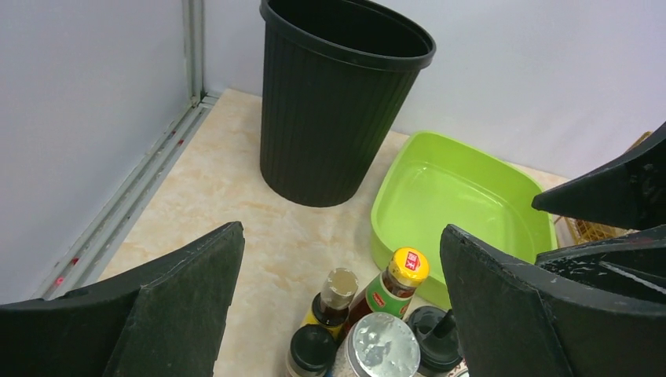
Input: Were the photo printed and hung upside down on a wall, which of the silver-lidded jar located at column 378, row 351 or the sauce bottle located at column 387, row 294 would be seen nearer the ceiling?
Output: The silver-lidded jar
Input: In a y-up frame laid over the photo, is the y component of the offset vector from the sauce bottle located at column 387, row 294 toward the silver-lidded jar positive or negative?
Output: Negative
